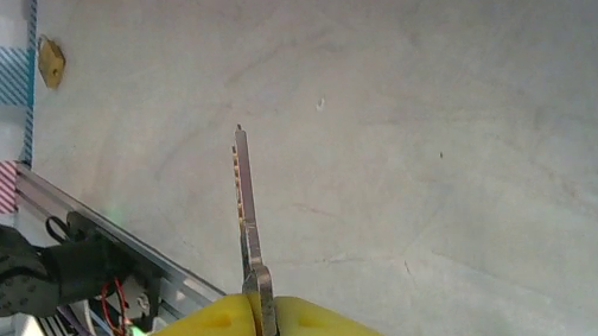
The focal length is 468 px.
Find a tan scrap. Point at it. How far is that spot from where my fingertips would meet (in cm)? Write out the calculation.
Where the fingertips would meet: at (263, 323), depth ~ 9.3 cm
Tan scrap: at (51, 63), depth ~ 59.3 cm
Ahead = object depth - fingertip depth = 59.3 - 9.3 = 50.0 cm
Right of the fingertips ~ -26.2 cm
Down from the fingertips ~ -14.3 cm
Distance = sqrt(ahead**2 + right**2 + down**2) = sqrt(50.0**2 + (-26.2)**2 + (-14.3)**2) = 58.2 cm
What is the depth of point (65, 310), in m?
0.58
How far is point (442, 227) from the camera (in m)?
0.25
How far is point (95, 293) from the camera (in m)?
0.48
